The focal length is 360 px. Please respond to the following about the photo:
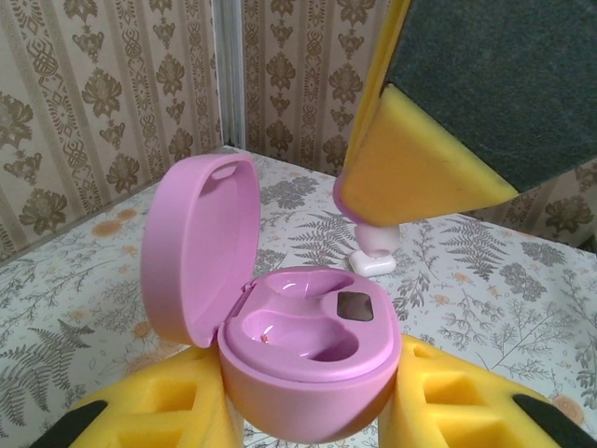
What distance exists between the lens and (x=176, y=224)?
0.197 feet

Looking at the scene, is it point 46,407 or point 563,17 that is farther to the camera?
point 46,407

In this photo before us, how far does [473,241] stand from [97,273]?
0.54m

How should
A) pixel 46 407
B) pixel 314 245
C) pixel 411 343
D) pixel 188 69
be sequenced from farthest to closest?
pixel 188 69
pixel 314 245
pixel 46 407
pixel 411 343

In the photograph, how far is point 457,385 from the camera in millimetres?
68

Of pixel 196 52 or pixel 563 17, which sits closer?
pixel 563 17

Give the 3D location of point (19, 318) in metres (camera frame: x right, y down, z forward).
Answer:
(-0.314, 0.104, 0.399)

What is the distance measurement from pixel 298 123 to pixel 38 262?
1.707 feet

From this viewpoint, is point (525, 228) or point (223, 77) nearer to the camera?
point (525, 228)

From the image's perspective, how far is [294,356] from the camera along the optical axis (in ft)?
0.22

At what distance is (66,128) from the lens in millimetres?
520

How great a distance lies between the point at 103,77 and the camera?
545 mm

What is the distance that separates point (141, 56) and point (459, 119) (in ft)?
2.14

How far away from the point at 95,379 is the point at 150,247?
1.200 ft

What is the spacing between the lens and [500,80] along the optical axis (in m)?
0.06

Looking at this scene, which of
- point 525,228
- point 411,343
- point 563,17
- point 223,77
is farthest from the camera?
point 223,77

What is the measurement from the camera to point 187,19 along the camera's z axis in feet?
2.13

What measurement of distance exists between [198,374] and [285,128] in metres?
0.76

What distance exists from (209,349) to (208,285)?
0.02 m

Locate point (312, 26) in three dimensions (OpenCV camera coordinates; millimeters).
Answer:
(19, -357, 651)

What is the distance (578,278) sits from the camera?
19.81 inches

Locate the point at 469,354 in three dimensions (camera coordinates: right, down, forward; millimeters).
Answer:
(184, 142, 395)

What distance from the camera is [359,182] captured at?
0.09 m
